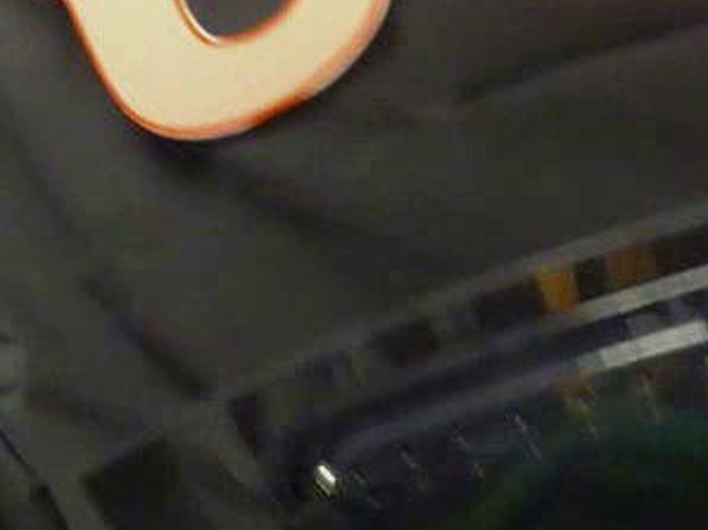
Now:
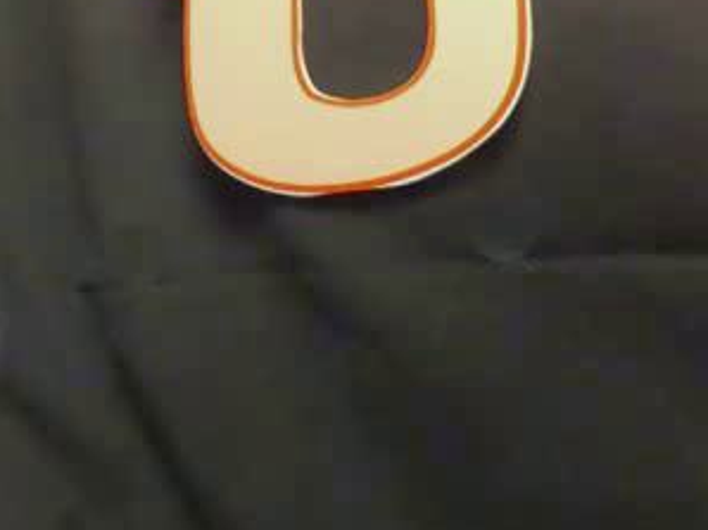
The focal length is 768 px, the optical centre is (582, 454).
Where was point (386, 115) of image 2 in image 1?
[284, 36]
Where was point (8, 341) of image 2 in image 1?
[32, 351]
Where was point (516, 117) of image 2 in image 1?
out of view
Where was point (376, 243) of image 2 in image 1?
[321, 143]
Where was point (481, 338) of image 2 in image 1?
[446, 192]
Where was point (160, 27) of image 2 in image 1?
[60, 41]
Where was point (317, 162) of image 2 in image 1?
[241, 96]
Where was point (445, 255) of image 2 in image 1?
[385, 130]
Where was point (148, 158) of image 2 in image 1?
[95, 149]
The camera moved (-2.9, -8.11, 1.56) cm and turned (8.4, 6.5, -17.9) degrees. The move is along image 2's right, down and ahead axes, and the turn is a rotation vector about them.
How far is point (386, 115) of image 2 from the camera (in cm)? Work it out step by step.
Match in image 1: (284, 36)
Lens distortion: too large to triangulate
Estimated depth ≈ 47.7 cm
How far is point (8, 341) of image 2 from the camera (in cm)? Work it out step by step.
Match in image 1: (32, 351)
Lens distortion: too large to triangulate
Estimated depth ≈ 51.9 cm
